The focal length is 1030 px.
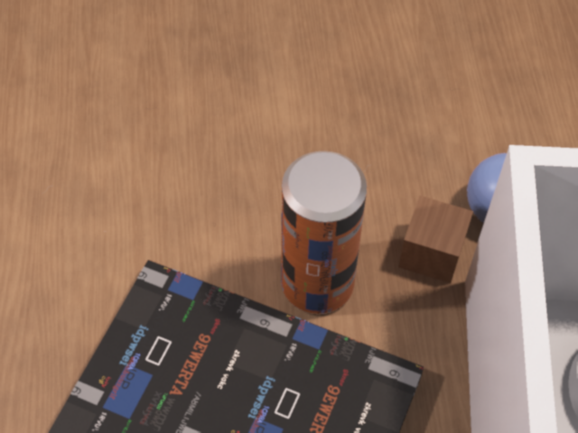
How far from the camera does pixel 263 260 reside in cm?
76.2

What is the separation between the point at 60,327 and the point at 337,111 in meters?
0.280

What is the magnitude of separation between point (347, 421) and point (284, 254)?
0.118m

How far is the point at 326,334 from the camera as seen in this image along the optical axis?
2.338 feet

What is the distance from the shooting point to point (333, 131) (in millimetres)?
826

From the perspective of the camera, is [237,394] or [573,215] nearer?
[573,215]

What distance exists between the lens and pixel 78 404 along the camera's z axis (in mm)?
684

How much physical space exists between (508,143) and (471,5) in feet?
0.490

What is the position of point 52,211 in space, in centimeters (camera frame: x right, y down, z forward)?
(-18.0, -0.4, 78.3)

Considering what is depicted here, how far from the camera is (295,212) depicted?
2.073 feet

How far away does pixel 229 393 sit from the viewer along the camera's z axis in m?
0.689

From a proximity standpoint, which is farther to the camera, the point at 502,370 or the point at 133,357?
the point at 133,357

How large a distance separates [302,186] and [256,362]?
13.8 cm

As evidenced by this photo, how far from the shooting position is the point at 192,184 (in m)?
0.797

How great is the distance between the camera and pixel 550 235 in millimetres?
669

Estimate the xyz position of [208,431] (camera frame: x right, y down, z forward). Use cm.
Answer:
(-5.3, 14.1, 67.5)

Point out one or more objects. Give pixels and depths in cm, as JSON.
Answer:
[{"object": "can", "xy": [321, 230], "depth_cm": 63.6}]
